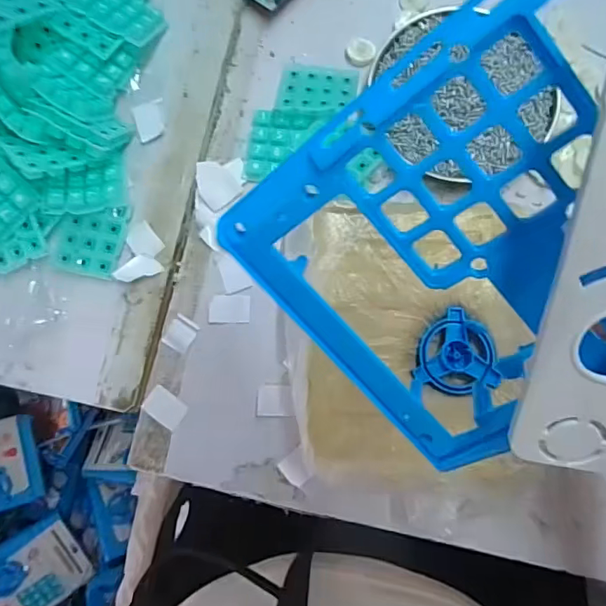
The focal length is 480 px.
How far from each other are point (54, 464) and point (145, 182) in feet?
2.173

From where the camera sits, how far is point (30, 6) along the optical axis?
312mm

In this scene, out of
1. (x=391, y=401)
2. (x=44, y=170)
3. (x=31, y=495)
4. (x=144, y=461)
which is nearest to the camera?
(x=391, y=401)

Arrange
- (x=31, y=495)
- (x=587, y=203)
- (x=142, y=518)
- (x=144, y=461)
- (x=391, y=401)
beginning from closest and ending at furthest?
(x=587, y=203) < (x=391, y=401) < (x=144, y=461) < (x=142, y=518) < (x=31, y=495)

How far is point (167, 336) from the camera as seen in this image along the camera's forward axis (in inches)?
14.10

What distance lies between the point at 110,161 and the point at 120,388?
164mm

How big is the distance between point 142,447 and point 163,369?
0.055 metres

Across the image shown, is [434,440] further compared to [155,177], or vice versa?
[155,177]

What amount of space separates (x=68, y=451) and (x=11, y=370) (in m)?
0.549

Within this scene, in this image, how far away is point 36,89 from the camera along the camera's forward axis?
1.026ft

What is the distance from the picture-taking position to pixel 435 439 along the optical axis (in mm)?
183

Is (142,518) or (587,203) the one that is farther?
(142,518)

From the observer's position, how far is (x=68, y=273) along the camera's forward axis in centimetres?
35.0

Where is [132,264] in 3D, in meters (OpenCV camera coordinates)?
(-0.123, -0.029, 0.348)

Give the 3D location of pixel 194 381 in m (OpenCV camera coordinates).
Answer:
(-0.078, 0.055, 0.355)

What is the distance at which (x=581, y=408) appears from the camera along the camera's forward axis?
13.5 cm

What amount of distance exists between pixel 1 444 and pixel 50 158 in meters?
0.622

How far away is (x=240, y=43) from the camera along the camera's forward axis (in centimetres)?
37.3

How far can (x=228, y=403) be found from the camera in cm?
35.3

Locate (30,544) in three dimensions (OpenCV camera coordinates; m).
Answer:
(-0.417, 0.364, 0.790)

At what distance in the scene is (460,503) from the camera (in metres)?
0.307

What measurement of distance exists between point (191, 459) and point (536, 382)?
277 mm

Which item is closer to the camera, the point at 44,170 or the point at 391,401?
the point at 391,401
